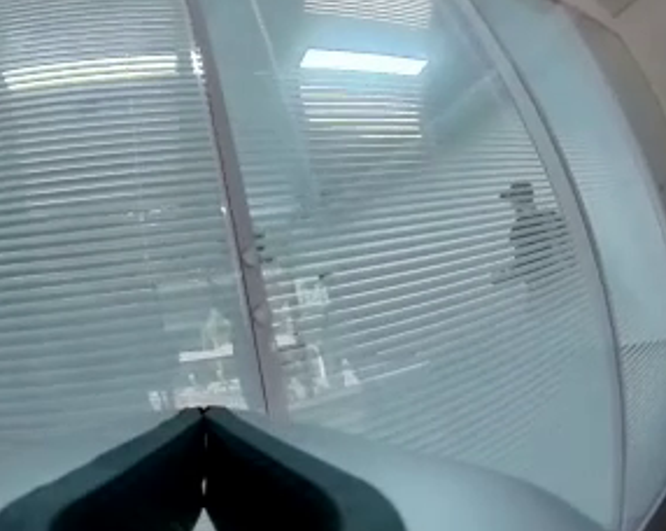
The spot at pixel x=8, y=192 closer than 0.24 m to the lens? no
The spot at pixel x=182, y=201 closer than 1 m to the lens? yes
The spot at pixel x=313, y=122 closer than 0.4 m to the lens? no
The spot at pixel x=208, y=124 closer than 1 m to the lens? yes
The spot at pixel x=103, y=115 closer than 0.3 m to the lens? no
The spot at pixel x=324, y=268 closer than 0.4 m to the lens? no
